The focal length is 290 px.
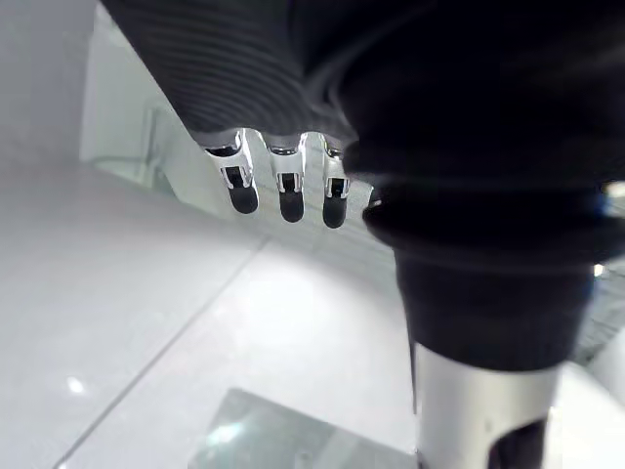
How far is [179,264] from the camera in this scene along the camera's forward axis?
1.022 metres

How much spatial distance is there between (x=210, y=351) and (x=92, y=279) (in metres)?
0.399

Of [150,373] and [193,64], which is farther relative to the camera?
[150,373]

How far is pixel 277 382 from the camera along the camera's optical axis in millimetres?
825

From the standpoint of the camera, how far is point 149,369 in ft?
2.385

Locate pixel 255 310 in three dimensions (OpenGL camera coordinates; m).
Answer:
(-0.223, -0.214, -0.990)

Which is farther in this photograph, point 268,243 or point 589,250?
point 268,243

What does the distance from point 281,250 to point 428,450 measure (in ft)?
4.304

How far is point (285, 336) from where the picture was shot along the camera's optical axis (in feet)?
3.117

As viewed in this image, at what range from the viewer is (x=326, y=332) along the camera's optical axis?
3.408 feet

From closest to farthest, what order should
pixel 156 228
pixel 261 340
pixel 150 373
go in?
pixel 150 373, pixel 261 340, pixel 156 228

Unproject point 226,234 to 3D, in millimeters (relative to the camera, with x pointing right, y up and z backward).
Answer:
(-421, 52, -1293)

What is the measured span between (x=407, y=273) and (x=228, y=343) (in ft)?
2.922

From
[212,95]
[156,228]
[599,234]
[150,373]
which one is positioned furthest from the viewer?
[156,228]

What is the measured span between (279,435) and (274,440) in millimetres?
17

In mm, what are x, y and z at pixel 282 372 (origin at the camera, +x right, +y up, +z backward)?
(-112, -363, -850)

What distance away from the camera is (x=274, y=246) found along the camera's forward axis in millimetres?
1369

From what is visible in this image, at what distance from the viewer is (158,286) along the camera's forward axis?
910mm

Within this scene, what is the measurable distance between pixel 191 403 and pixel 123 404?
14.3 cm

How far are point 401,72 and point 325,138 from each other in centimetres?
5.7

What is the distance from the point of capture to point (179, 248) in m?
1.091

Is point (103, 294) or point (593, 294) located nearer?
point (593, 294)

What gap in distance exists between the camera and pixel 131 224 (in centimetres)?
109.0
